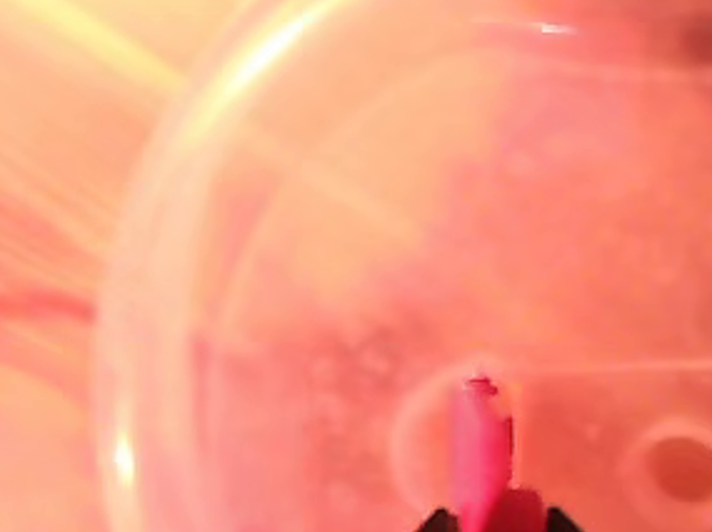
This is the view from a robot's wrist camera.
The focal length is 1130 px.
depth reading for the dome near (665, 203): 20 cm.
the point at (186, 38) camera range: 25 cm.
the point at (675, 258) depth value: 20 cm.
the point at (545, 216) distance to camera: 22 cm.
